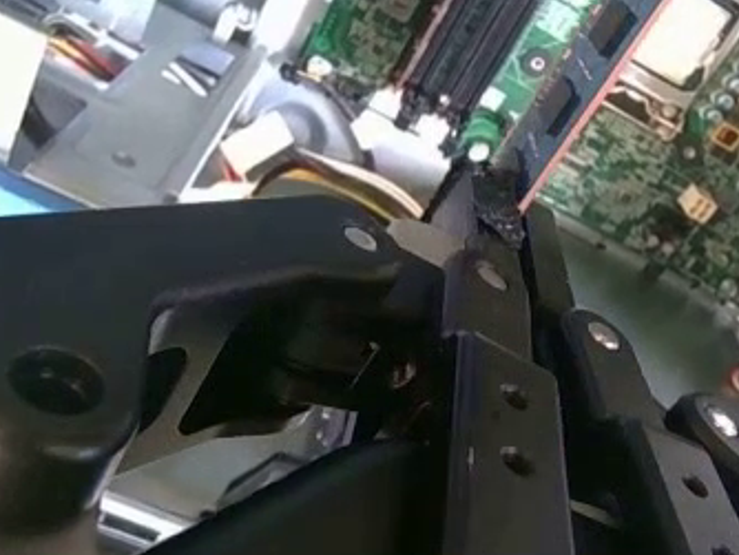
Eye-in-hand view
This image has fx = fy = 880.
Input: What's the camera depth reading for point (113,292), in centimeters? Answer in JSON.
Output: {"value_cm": 8.5}
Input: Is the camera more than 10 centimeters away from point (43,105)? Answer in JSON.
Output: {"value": true}
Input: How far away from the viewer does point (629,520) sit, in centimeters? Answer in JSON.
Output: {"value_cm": 8.8}
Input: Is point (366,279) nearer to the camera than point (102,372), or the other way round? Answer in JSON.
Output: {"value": "point (102,372)"}
